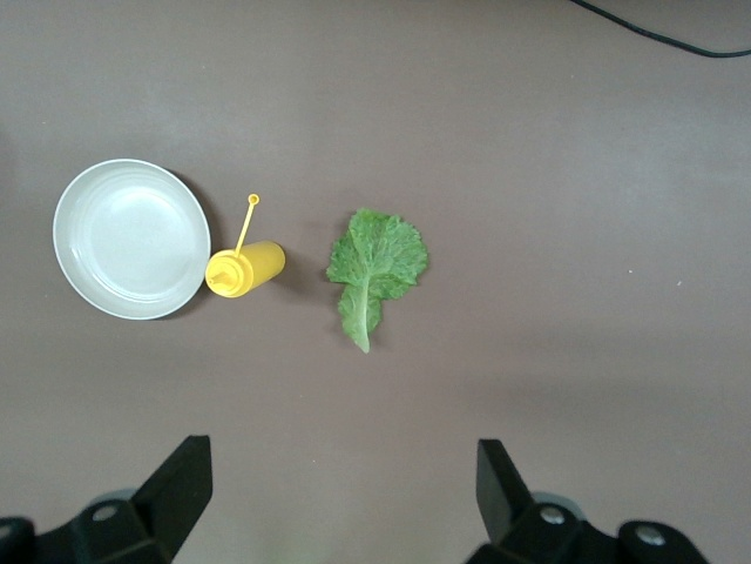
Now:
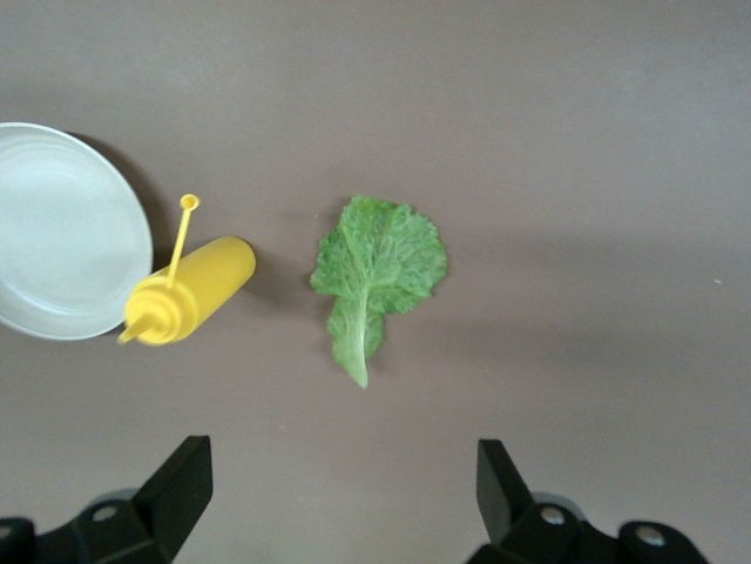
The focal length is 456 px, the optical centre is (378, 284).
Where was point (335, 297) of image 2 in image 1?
[344, 285]
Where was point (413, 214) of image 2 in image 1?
[402, 222]
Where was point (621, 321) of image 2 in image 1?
[562, 304]
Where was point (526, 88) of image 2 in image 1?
[478, 134]
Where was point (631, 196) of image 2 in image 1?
[560, 209]
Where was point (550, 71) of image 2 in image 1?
[495, 122]
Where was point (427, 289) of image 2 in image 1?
[413, 278]
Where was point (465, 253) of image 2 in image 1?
[441, 252]
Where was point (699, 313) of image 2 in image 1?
[620, 296]
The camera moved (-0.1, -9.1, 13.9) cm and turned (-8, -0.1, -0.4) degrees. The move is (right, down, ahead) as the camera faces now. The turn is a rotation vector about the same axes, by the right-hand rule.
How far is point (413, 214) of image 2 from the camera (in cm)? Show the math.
Same point in image 1: (402, 222)
Lens distortion: small
Without the rotation = (402, 222) rotated by (8, 0.1, 0.4) degrees = (404, 156)
Shift in y = 156 - 214 = -58 px
Pixels from centre = 156 - 284 = -128 px
Depth = (focal length * move down - pixels from centre * move ahead) / shift = (456 * (-9.1) - (-128) * 13.9) / (-58) = (-4149.6 - (-1779.2)) / (-58) = -2370.4 / (-58) = 40.9 cm
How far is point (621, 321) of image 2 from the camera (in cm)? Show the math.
Same point in image 1: (562, 304)
Lens distortion: small
Without the rotation = (562, 304) rotated by (8, 0.1, 0.4) degrees = (564, 241)
Shift in y = 241 - 321 = -80 px
Pixels from centre = 241 - 284 = -43 px
Depth = (focal length * move down - pixels from centre * move ahead) / shift = (456 * (-9.1) - (-43) * 13.9) / (-80) = (-4149.6 - (-597.7)) / (-80) = -3551.9 / (-80) = 44.4 cm
